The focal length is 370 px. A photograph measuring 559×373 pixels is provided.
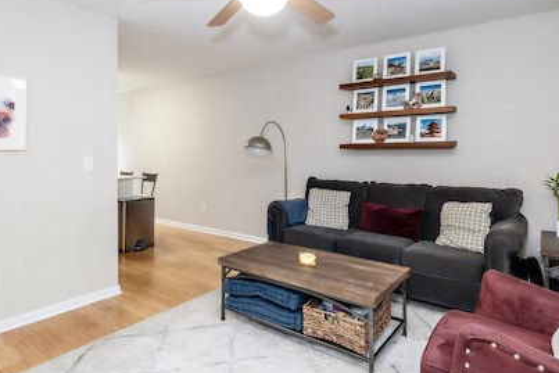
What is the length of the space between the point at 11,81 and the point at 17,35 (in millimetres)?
336

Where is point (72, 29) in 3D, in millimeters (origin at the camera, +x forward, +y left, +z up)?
(2783, 1655, 1256)

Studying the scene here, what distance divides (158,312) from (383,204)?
2.28m

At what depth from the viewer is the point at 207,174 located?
5.51 meters

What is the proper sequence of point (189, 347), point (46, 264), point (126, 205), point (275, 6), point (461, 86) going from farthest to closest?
point (126, 205) → point (461, 86) → point (46, 264) → point (189, 347) → point (275, 6)

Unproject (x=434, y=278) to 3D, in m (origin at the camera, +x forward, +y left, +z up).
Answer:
(2.88, -1.15, -0.67)

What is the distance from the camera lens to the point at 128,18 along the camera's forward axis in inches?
120

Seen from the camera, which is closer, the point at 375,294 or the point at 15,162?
the point at 375,294

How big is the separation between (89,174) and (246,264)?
1.57 metres

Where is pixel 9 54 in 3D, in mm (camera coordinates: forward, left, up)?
(2443, 1911, 933)

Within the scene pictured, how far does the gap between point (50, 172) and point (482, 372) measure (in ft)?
9.57

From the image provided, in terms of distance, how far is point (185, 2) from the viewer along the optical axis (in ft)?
9.02

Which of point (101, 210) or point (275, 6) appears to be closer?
point (275, 6)

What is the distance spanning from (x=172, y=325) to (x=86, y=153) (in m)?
1.54

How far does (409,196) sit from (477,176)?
64 cm

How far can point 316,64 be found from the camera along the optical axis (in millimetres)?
4400

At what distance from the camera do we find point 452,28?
3503mm

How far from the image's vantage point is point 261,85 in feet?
16.0

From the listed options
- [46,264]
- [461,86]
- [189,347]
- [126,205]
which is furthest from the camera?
[126,205]

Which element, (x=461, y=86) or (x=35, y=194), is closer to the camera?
(x=35, y=194)

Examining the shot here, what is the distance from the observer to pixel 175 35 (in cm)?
352

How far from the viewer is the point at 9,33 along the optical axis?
2.43 m

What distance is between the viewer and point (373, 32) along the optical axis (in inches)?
140
